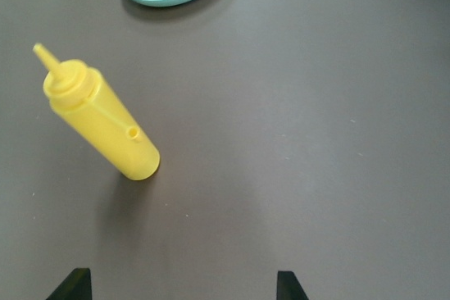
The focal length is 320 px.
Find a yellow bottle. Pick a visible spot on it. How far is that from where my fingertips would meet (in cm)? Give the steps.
Where the fingertips would meet: at (186, 277), depth ~ 16.4 cm
Yellow bottle: at (77, 90), depth ~ 23.7 cm
Ahead = object depth - fingertip depth = 23.7 - 16.4 = 7.3 cm
Right of the fingertips ~ -8.7 cm
Down from the fingertips ~ -11.3 cm
Straight-line distance = sqrt(ahead**2 + right**2 + down**2) = sqrt(7.3**2 + (-8.7)**2 + (-11.3)**2) = 16.0 cm
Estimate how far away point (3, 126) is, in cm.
45.5
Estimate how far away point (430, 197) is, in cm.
28.6
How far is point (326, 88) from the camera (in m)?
0.361
